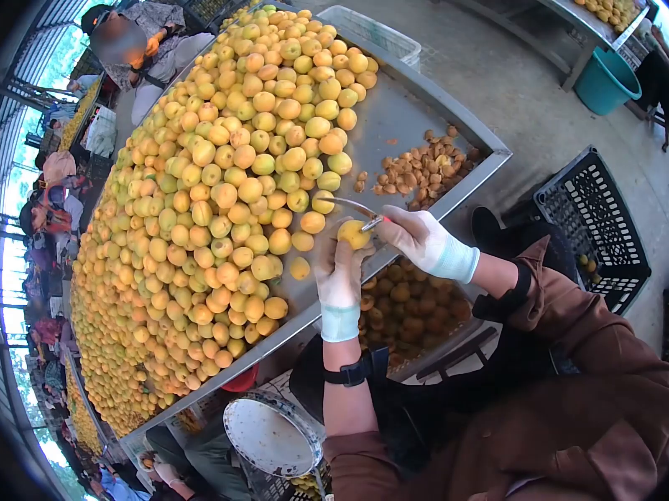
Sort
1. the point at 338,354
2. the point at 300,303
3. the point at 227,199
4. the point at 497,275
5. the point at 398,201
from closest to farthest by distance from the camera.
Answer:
the point at 497,275
the point at 338,354
the point at 227,199
the point at 398,201
the point at 300,303

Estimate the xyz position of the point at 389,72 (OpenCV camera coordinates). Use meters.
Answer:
(0.117, -0.397, 0.463)

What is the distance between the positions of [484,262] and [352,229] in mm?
177

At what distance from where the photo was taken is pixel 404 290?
2.001 ft

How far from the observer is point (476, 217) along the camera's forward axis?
2.403ft

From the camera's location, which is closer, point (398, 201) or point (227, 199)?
point (227, 199)

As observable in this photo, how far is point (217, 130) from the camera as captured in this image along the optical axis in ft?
1.353

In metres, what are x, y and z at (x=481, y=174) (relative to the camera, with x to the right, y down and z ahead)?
(0.239, -0.123, 0.357)

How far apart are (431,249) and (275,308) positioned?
0.310 m

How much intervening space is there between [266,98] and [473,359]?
2.931 feet

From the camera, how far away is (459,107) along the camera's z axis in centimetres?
37.4

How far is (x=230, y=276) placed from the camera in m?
0.429

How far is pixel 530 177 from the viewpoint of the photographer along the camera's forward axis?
0.691m

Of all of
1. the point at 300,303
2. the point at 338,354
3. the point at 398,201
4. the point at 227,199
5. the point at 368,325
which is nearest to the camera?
the point at 338,354

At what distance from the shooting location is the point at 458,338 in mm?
506

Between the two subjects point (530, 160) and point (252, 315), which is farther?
point (530, 160)

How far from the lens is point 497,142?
0.348 m

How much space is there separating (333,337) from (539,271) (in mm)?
299

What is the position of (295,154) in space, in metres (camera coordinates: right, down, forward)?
(-0.071, -0.170, 0.432)

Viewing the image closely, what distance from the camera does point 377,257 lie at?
404 mm

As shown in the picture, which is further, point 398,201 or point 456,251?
point 398,201

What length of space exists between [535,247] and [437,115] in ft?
1.044

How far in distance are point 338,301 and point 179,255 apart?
34.3 centimetres
